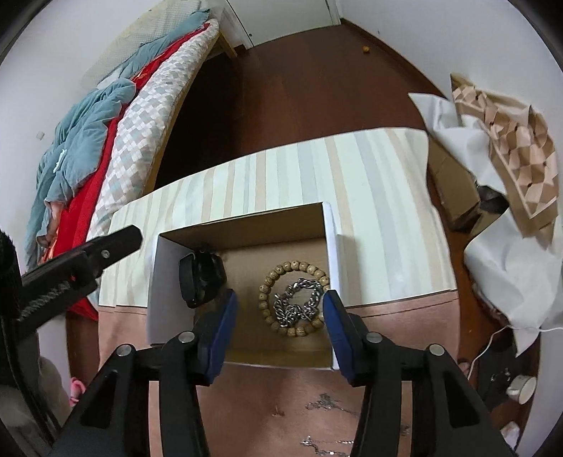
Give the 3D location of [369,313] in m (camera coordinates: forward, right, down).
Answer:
(0.182, 0.082, 0.079)

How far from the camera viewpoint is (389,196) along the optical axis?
0.216 m

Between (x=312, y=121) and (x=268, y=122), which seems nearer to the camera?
(x=312, y=121)

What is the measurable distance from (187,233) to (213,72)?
197.4cm

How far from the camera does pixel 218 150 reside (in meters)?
1.018

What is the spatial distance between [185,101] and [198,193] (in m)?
1.620

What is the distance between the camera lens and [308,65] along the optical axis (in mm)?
1113

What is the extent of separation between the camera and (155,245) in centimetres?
20.3

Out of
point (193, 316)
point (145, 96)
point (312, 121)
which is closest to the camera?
point (193, 316)

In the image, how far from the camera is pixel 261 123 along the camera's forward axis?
0.996 metres

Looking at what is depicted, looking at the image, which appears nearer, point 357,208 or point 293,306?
point 293,306

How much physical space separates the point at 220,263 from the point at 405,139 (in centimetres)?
28.4

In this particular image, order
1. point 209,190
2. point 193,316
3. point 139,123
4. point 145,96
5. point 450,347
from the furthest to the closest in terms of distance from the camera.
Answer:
point 145,96, point 139,123, point 209,190, point 193,316, point 450,347

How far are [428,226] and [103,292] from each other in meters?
0.543

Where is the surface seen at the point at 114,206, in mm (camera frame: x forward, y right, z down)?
(402, -386, -56)

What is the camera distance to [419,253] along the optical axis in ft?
0.607

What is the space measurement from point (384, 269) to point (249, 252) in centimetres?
14.5

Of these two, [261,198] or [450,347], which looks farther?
[261,198]

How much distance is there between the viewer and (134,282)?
28.0 cm

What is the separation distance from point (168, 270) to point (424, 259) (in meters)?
0.264

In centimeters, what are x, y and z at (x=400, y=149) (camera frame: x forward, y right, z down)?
(23.3, 14.8, -9.9)

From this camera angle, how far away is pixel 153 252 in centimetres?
20.1

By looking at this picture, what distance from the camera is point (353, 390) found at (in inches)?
6.19
